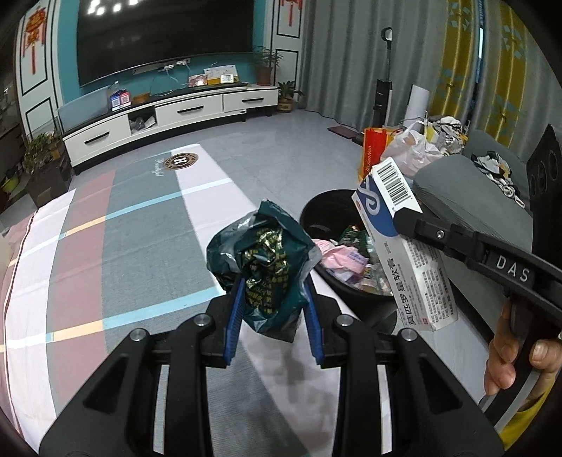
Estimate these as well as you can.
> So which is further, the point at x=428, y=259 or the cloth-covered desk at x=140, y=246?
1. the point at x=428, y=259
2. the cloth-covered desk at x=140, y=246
2. the cloth-covered desk at x=140, y=246
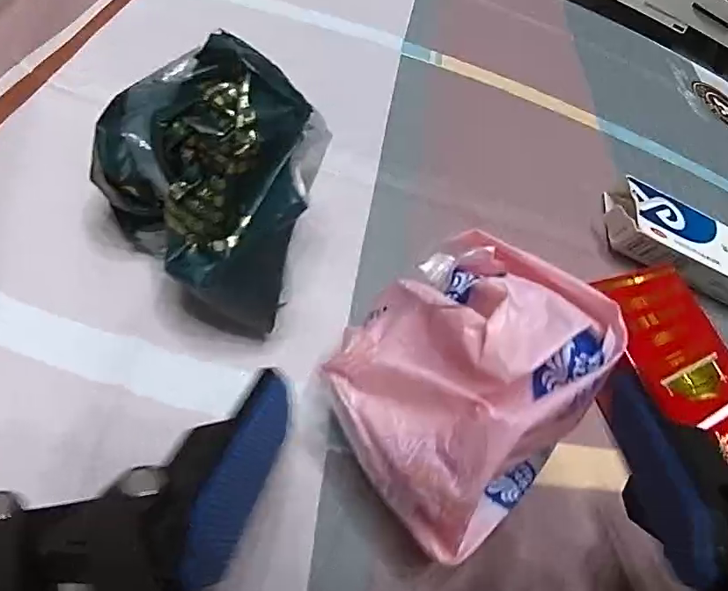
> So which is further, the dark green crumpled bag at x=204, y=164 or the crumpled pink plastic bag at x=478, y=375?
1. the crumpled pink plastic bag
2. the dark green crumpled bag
2. the dark green crumpled bag
